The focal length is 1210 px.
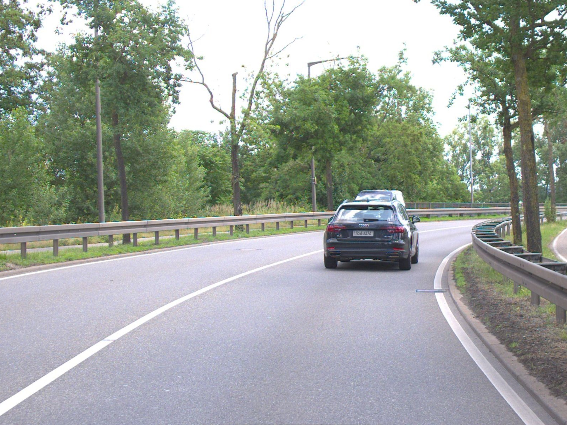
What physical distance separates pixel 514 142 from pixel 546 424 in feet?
80.7

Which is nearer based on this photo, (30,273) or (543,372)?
(543,372)

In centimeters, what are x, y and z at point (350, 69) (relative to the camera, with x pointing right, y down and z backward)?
(307, -654, -5573)

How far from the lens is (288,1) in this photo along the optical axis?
45467mm

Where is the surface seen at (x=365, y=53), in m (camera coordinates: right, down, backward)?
(3.77, -7.26, -55.66)

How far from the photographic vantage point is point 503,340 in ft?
40.4

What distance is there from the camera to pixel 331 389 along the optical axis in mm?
9484

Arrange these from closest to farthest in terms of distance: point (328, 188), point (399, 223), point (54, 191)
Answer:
1. point (399, 223)
2. point (54, 191)
3. point (328, 188)

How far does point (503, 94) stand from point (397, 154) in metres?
40.2

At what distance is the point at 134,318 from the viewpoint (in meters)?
14.3

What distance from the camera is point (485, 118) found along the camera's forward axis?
1263 inches

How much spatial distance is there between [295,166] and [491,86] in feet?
125

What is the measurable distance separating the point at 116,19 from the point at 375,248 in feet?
44.2

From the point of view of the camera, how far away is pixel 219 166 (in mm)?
64005

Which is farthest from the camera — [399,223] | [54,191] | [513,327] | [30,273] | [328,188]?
[328,188]

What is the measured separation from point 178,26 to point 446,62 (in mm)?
8021

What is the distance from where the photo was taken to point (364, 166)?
70583mm

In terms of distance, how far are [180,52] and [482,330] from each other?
892 inches

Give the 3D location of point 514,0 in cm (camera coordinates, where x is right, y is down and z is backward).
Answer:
(372, -340, -1953)

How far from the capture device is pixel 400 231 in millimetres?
23485

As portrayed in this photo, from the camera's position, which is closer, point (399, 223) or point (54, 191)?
point (399, 223)

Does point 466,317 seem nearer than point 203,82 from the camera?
Yes

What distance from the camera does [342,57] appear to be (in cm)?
5752
